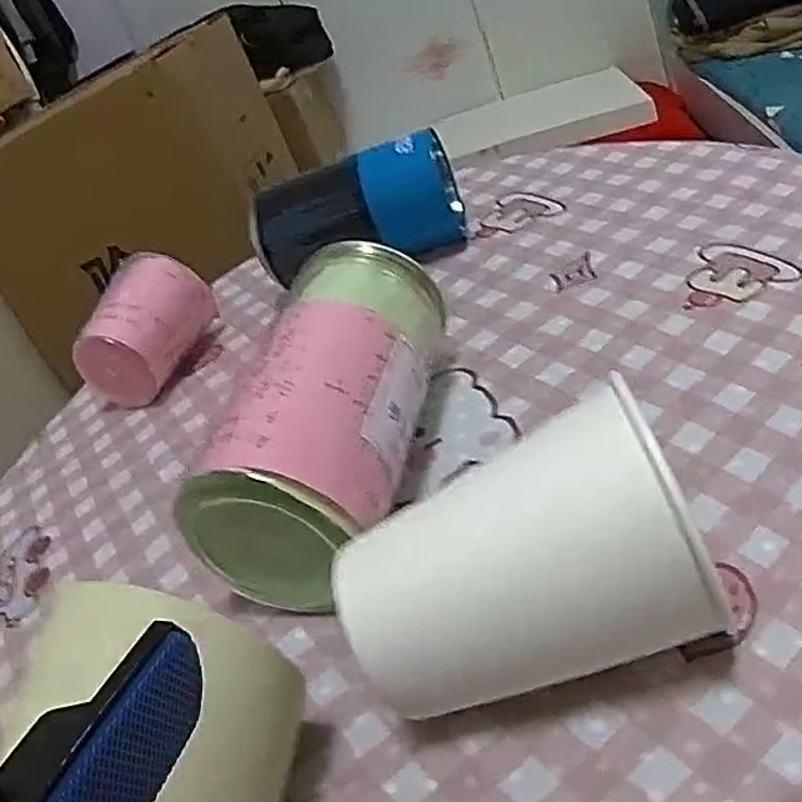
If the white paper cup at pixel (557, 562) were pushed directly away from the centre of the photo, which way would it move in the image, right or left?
Right.
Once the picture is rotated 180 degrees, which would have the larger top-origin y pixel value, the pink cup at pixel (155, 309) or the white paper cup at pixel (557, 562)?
The pink cup.
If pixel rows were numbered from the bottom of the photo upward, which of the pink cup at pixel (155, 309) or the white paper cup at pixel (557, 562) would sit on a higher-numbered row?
The pink cup.
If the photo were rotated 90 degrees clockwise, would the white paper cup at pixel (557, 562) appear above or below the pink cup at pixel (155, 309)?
Below.
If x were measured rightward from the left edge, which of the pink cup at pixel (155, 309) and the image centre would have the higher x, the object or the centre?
The centre.
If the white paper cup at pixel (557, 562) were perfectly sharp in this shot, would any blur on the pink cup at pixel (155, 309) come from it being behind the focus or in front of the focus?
Behind the focus.
